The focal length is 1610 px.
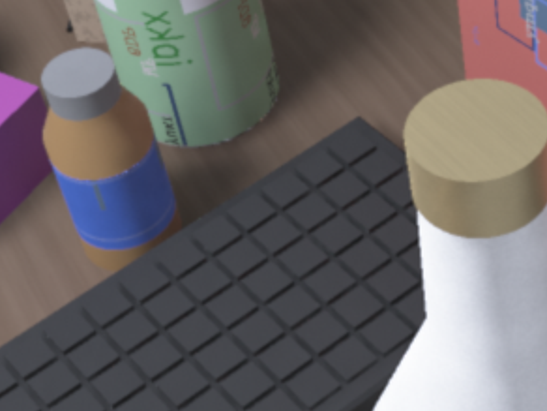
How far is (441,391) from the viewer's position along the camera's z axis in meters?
0.371

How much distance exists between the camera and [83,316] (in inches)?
27.39

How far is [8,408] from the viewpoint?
0.665 metres

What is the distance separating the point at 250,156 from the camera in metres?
0.766

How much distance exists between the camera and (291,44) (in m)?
0.816
